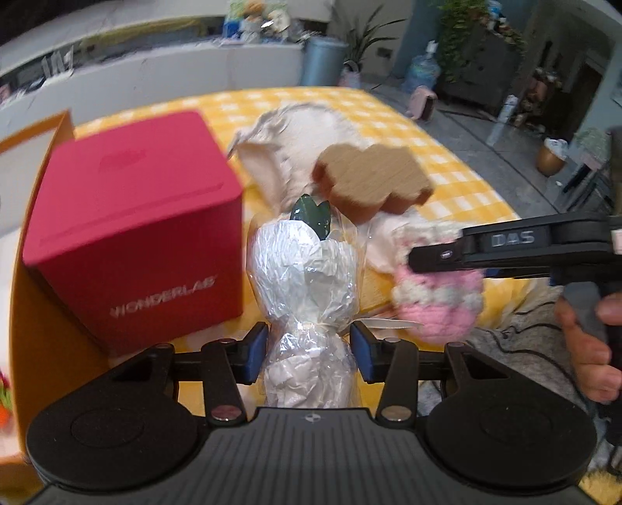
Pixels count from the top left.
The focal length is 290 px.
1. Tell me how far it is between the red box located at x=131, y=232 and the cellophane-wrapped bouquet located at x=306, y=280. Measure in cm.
8.3 centimeters
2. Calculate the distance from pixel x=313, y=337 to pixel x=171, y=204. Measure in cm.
8.8 centimeters
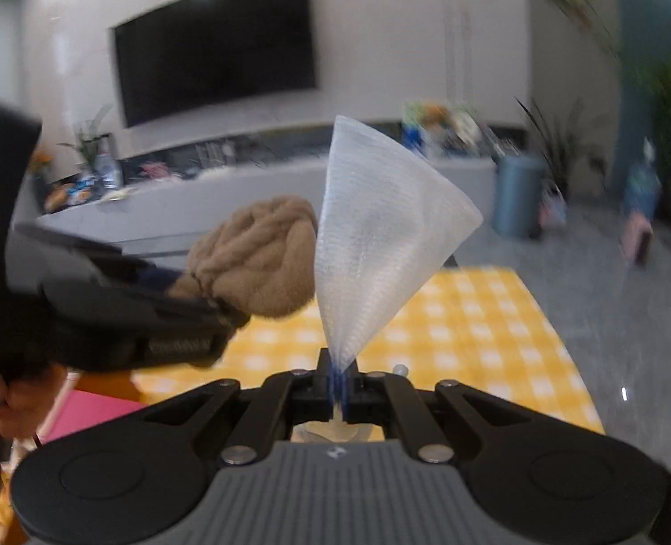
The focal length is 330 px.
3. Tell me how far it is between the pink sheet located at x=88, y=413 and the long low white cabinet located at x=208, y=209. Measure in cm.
160.8 centimeters
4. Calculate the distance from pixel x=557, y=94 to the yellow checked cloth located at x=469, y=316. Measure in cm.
185.6 centimeters
